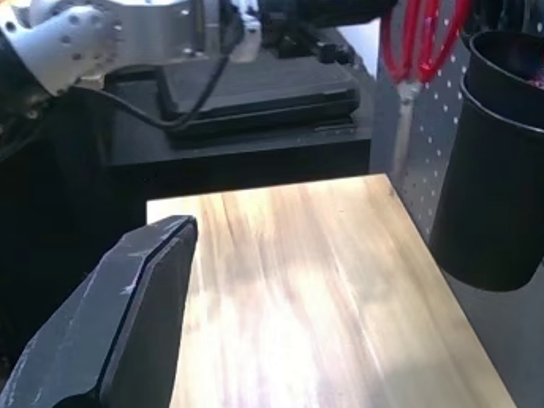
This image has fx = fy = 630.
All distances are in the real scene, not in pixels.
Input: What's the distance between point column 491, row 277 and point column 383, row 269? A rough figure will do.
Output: 13 inches.
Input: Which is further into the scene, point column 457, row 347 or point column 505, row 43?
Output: Point column 457, row 347.
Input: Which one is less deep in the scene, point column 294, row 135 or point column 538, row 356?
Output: Point column 538, row 356.
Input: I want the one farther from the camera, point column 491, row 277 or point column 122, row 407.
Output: Point column 491, row 277.
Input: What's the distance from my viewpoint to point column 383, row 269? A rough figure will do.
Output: 25 inches.
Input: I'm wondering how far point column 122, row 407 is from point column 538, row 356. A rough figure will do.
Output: 17 inches.
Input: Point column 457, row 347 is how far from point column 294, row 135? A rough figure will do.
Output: 24 inches.
